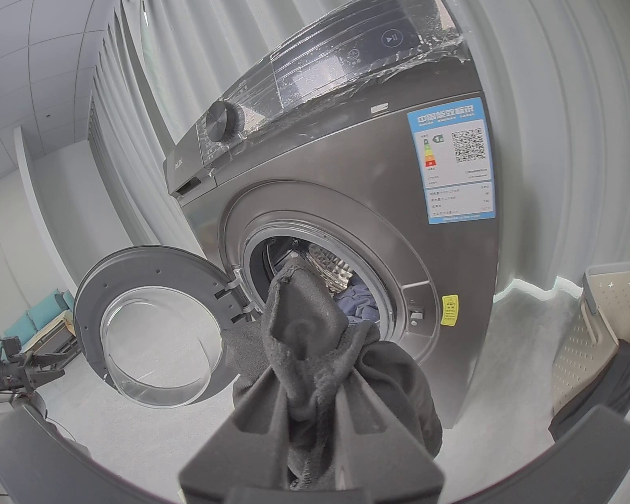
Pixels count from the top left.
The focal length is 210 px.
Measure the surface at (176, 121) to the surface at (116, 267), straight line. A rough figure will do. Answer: 1.19 m
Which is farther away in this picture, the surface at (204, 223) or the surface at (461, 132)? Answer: the surface at (204, 223)
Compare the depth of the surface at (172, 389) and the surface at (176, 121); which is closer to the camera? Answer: the surface at (172, 389)
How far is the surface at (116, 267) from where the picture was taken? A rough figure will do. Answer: 0.32 m
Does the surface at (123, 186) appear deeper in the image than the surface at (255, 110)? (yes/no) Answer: yes
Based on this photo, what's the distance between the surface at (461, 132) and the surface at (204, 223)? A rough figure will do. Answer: 0.47 m
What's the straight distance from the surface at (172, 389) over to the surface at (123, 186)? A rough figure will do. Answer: 2.80 m
